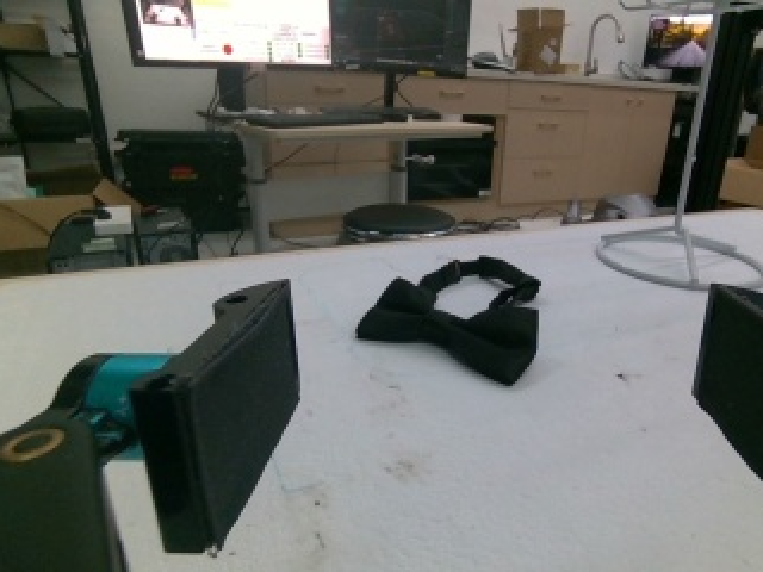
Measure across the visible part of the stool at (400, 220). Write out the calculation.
True span ~ 29.5 cm
Endpoints: (344, 224), (451, 218)
Apparent span = sqrt((451 - 344)**2 + (224 - 218)**2) = 107 px
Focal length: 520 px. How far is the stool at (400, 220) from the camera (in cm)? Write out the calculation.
Distance from the camera = focal length * true span / apparent span = 520 * 29.5 / 107 = 143.4 cm
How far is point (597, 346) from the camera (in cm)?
29.3
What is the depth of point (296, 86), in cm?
232.4
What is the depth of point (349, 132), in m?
1.436
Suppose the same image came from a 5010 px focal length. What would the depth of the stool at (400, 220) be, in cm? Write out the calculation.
Distance from the camera = focal length * true span / apparent span = 5010 * 29.5 / 107 = 1381.3 cm
